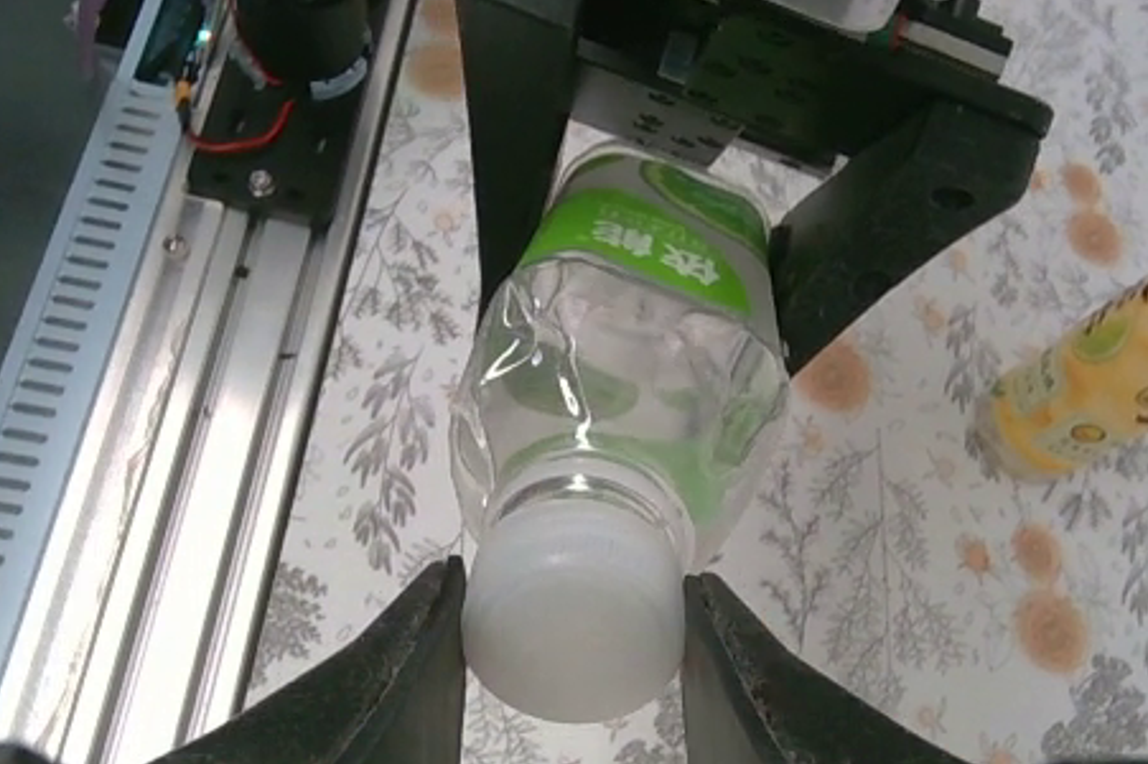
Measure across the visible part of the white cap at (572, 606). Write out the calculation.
Real size ≈ 3.2 cm
Edge pixels: (572, 500), (572, 721)
Size in the image = 721 − 500 = 221 px
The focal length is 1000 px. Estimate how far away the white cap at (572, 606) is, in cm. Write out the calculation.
Distance from the camera = focal length × real size / size in the image = 1000 × 3.2 / 221 = 14.5 cm
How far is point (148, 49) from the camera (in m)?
0.508
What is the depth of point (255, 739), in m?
0.083
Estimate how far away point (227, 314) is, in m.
0.470
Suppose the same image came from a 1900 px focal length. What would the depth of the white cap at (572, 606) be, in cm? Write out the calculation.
Distance from the camera = focal length × real size / size in the image = 1900 × 3.2 / 221 = 27.5 cm
